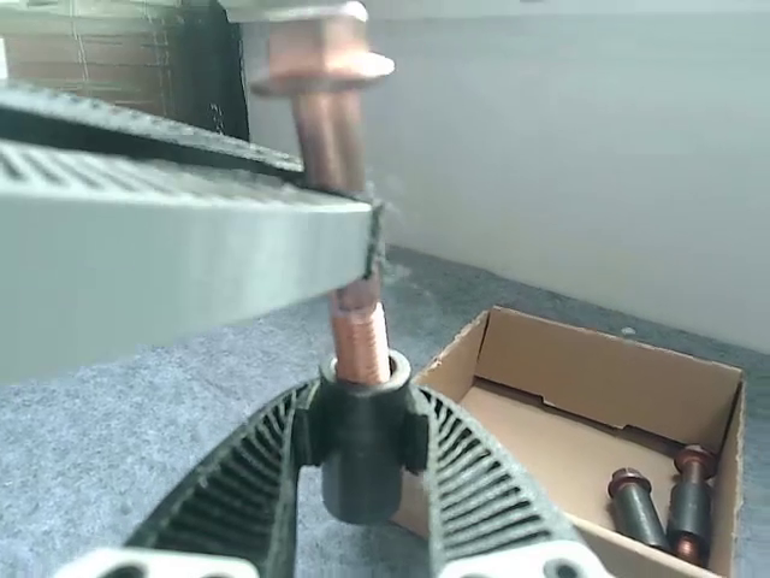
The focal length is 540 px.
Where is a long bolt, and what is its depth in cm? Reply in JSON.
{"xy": [688, 508], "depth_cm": 25.9}
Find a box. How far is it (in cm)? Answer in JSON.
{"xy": [586, 403], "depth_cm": 33.7}
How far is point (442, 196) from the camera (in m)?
0.572
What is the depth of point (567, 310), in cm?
48.1
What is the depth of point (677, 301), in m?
0.450
